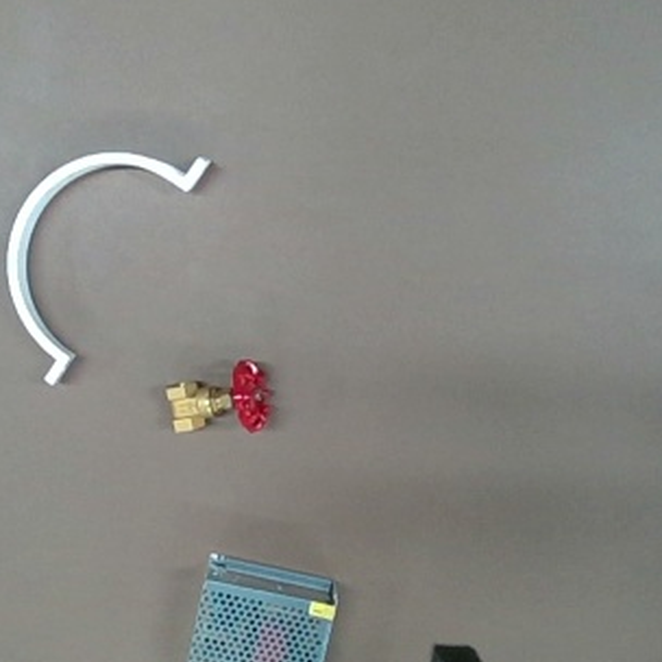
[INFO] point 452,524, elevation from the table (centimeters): 0
